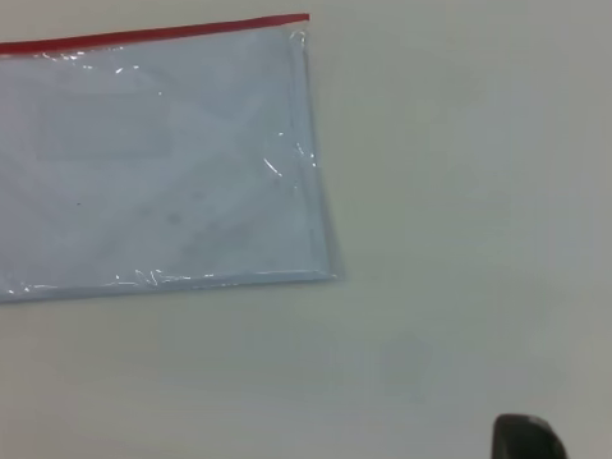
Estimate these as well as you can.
distance from camera to the point at (408, 262), in inches?
=> Its depth is about 21.6 inches.
distance from camera to the point at (266, 434), in inches?
=> Its depth is about 18.6 inches.
distance from camera to the red zipper near (106, 38), in inches?
=> Its depth is about 25.0 inches.
distance from camera to the point at (150, 251), in inches?
=> Its depth is about 21.1 inches.
distance from camera to the bag near (119, 173), in inches?
=> Its depth is about 22.5 inches.
distance from camera to the point at (317, 155), in inches?
=> Its depth is about 23.4 inches.
